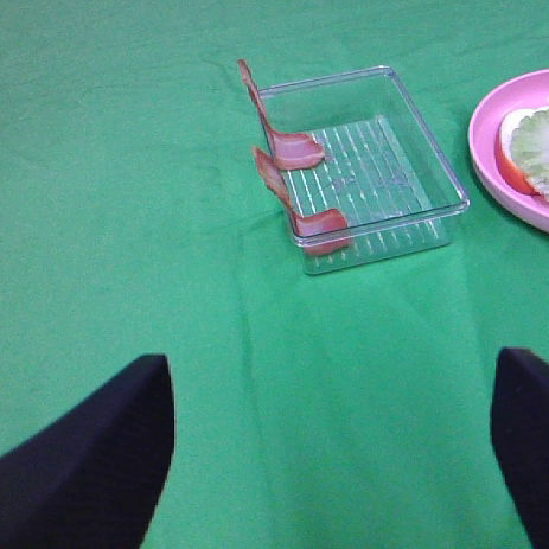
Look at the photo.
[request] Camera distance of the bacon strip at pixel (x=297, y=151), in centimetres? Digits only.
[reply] 54
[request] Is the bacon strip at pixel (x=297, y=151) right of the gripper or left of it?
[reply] left
